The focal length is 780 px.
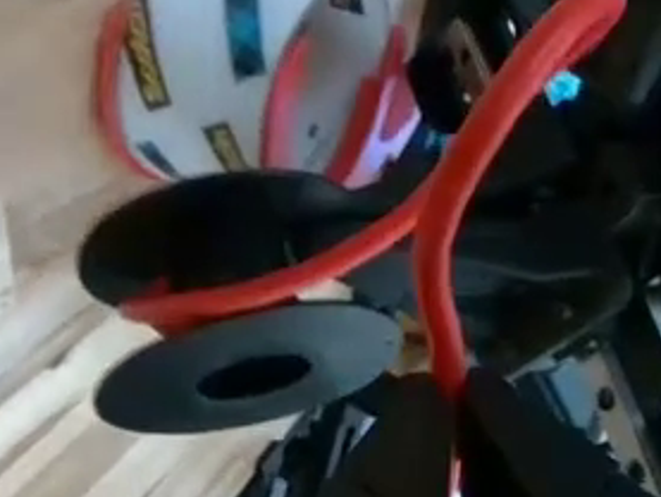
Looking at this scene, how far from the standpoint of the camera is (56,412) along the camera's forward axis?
283 millimetres

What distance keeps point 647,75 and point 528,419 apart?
144 mm

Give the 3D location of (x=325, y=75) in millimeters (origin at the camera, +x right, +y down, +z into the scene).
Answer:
(-2, -60, 271)

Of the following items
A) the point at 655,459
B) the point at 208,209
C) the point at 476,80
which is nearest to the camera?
the point at 208,209

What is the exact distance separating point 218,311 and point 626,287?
0.098 meters

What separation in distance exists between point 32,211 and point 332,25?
4.50 inches

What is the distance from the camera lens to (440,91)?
27.1cm

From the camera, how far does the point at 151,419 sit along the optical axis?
16.8cm

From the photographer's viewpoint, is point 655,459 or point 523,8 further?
point 523,8

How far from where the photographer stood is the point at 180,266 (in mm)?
167

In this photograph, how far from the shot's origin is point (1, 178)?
20.7 centimetres

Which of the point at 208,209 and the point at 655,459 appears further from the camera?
the point at 655,459

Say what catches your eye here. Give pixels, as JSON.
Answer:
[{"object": "red wire", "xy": [487, 113]}]

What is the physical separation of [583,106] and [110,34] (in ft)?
0.434

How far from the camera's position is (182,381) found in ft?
0.526

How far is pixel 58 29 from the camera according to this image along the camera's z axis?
0.201 metres

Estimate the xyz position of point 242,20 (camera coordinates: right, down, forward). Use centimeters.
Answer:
(-2.3, -5.9, 20.2)

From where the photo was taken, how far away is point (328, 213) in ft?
0.584
